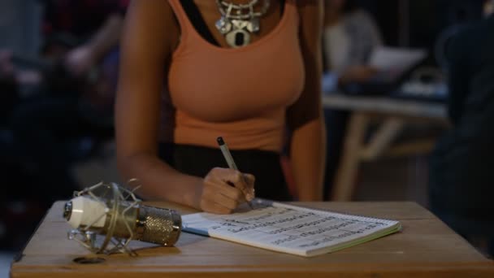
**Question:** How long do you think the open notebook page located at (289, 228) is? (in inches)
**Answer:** 12.0in

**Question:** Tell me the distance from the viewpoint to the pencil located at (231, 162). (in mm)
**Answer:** 1985mm

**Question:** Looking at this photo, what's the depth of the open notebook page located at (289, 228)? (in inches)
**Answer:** 73.8in

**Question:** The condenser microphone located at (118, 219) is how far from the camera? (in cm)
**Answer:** 171.6cm

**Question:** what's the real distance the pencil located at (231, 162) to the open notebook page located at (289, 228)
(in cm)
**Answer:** 16.7cm

